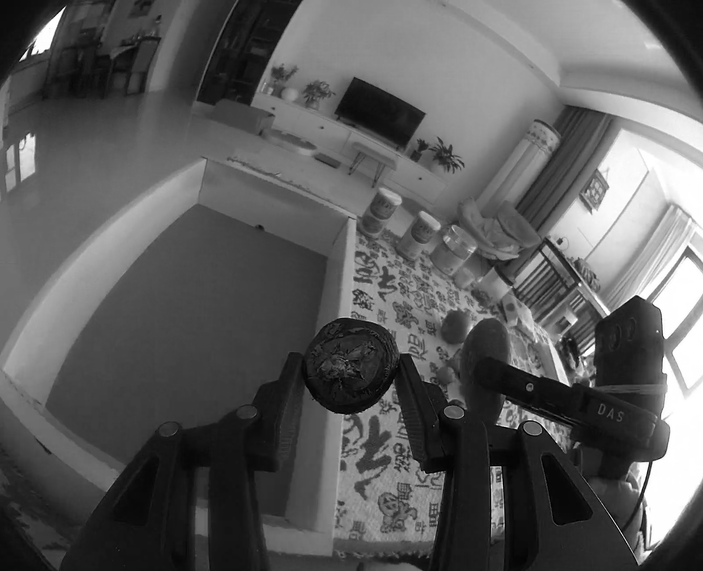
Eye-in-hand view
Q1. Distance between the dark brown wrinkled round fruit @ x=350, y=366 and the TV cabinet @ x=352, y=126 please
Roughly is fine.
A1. 315 centimeters

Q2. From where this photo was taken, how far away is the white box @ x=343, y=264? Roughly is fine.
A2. 37 centimeters

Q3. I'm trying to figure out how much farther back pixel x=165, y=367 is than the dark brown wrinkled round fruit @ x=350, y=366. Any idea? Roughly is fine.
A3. 15 centimeters

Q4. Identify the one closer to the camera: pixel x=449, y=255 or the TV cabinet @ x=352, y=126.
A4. Pixel x=449, y=255

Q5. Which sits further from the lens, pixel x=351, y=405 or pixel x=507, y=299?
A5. Pixel x=507, y=299

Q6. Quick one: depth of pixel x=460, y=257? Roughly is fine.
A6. 67 centimeters

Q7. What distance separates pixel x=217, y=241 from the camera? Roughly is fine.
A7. 42 centimeters

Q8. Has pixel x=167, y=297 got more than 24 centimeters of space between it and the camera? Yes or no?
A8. Yes

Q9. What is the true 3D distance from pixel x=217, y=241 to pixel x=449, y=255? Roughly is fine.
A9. 55 centimeters

